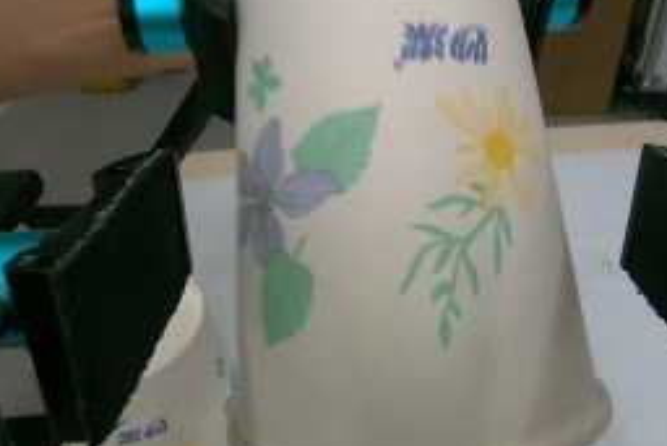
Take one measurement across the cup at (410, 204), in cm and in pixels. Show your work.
True span ≈ 5.3 cm
Opposite edges: (241, 204), (558, 204)
Apparent span = 558 - 241 = 317 px
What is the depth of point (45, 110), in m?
2.314
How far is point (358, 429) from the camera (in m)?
0.080
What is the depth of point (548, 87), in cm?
212.5
